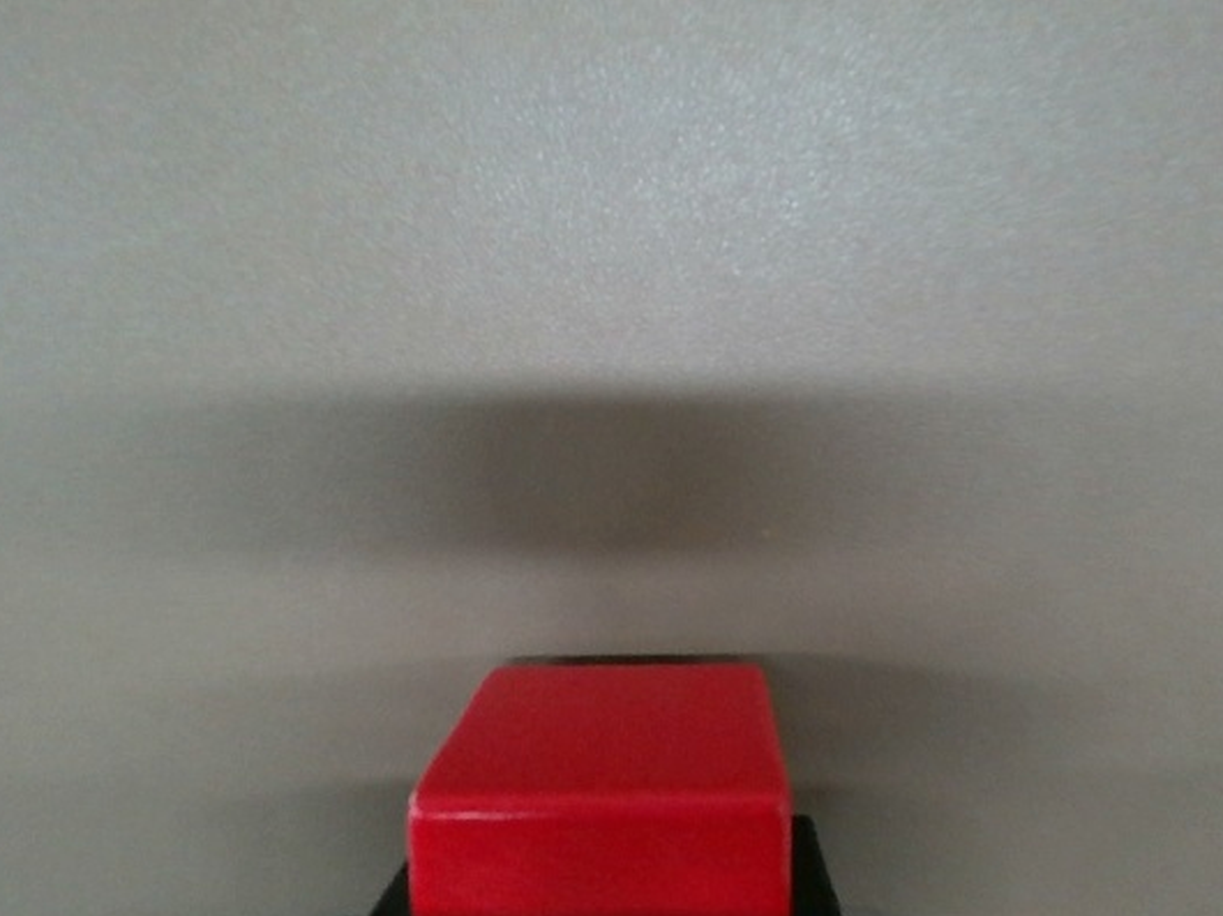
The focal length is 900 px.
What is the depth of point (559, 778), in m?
0.11
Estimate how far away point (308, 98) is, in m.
0.14
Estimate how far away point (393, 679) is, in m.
0.16
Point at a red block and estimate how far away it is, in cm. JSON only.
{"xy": [601, 824], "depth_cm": 10.7}
